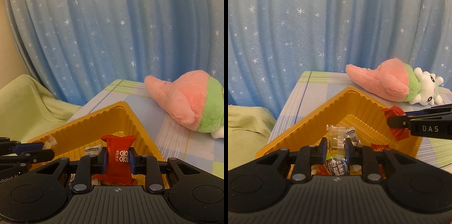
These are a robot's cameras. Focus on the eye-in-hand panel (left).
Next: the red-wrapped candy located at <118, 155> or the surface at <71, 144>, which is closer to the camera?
the red-wrapped candy located at <118, 155>
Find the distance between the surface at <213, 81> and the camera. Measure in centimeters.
20.7cm
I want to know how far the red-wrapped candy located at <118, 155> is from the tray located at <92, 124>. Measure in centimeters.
17.0cm
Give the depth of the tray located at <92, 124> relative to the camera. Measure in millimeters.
288mm
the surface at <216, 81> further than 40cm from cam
no
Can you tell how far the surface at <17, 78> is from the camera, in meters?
0.889m
